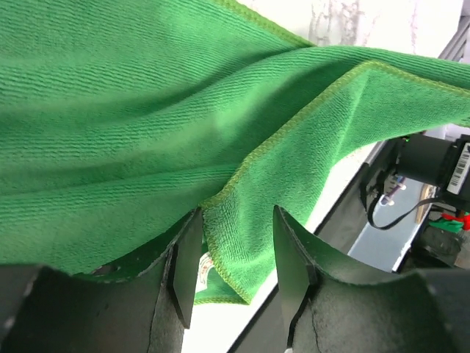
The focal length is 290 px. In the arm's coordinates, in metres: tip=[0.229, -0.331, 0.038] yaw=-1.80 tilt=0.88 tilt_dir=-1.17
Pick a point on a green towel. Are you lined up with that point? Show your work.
Green towel: at (147, 110)
Spot straight below the gripper: (226, 208)
Offset right in the picture ≈ -0.028 m
Offset up in the picture ≈ 0.053 m
Picture right, in the arm's axes = (cos(yaw), sin(yaw)) = (cos(-1.80), sin(-1.80)) = (-0.227, -0.974)
Picture up, in the arm's axes = (-sin(yaw), cos(yaw)) = (0.974, -0.227)
Move = offset right * picture right + offset up * picture up = -0.028 * (-0.227, -0.974) + 0.053 * (0.974, -0.227) = (0.058, 0.015) m
Target = tip + move = (0.229, -0.331) + (0.058, 0.015) = (0.287, -0.316) m
Distance to move = sqrt(0.058^2 + 0.015^2) = 0.060 m
Lined up (within 0.02 m)? 0.060 >= 0.02, so no
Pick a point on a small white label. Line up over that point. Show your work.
Small white label: at (206, 264)
Spot straight below the gripper: (226, 208)
Offset right in the picture ≈ -0.011 m
Offset up in the picture ≈ -0.035 m
Picture right, in the arm's axes = (cos(yaw), sin(yaw)) = (cos(-1.80), sin(-1.80)) = (-0.227, -0.974)
Picture up, in the arm's axes = (-sin(yaw), cos(yaw)) = (0.974, -0.227)
Move = offset right * picture right + offset up * picture up = -0.011 * (-0.227, -0.974) + (-0.035) * (0.974, -0.227) = (-0.032, 0.019) m
Target = tip + move = (0.229, -0.331) + (-0.032, 0.019) = (0.197, -0.312) m
Distance to move = sqrt((-0.032)^2 + 0.019^2) = 0.037 m
Lined up before the move (within 0.02 m)? 0.037 >= 0.02, so no
